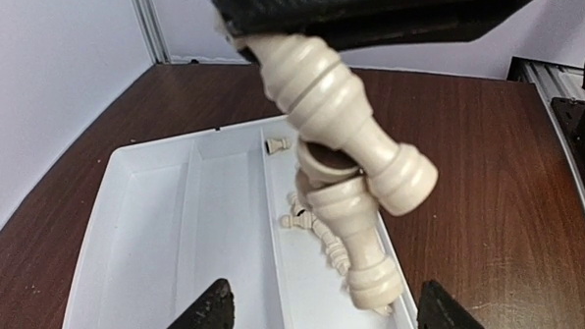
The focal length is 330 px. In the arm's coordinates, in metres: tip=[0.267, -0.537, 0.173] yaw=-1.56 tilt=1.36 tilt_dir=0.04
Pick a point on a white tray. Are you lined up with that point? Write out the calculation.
White tray: pixel (188, 209)
Spot straight below the gripper: (326, 298)
Error right in the picture ≈ -0.150 m
Error up in the picture ≈ 0.150 m
Picture right, in the arm's axes = (cos(yaw), sin(yaw)) = (cos(-1.56), sin(-1.56)) = (0.011, -1.000)
Picture up, in the arm's axes = (-sin(yaw), cos(yaw)) = (1.000, 0.011)
Move = error right · picture right + error up · picture up = -0.150 · (0.011, -1.000) + 0.150 · (1.000, 0.011) = (0.148, 0.152) m
Goal = tip + move = (0.267, -0.537) + (0.148, 0.152) = (0.415, -0.385) m
Length of the move = √(0.148² + 0.152²) = 0.212 m
Lined up (within 0.02 m)? 0.212 ≥ 0.02, so no
